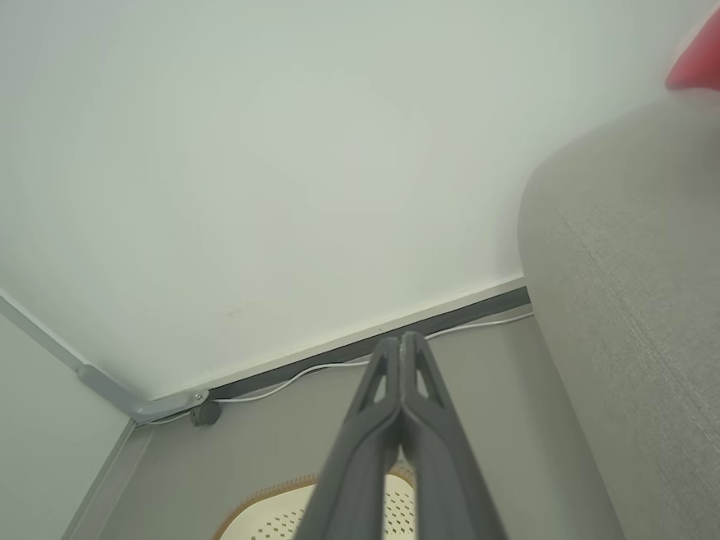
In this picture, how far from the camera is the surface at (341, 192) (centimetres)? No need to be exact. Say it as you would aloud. Seventy centimetres
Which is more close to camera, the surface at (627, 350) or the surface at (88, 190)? The surface at (627, 350)
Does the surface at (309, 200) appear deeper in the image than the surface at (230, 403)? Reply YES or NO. NO
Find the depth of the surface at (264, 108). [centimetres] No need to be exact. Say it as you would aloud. Sixty-three centimetres
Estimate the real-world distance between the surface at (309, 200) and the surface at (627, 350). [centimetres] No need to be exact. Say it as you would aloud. Fifty-six centimetres
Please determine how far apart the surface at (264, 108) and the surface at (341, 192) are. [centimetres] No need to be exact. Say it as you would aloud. Seventeen centimetres
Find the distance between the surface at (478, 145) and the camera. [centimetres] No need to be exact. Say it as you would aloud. Sixty-four centimetres
